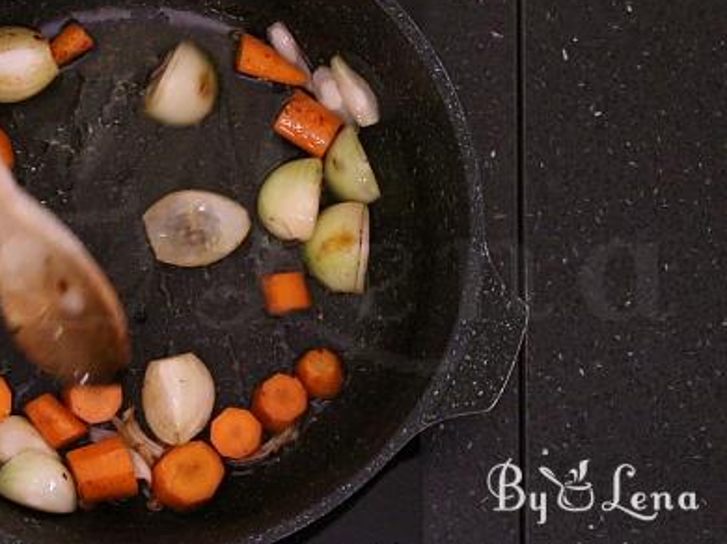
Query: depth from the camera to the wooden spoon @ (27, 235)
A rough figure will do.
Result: 81 centimeters
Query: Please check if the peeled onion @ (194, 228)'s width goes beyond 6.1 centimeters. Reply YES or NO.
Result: NO
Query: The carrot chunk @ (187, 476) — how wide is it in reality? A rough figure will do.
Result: 3 centimeters
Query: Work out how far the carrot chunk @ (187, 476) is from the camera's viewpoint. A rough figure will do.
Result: 85 centimeters
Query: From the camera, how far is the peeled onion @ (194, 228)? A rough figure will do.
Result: 86 centimeters
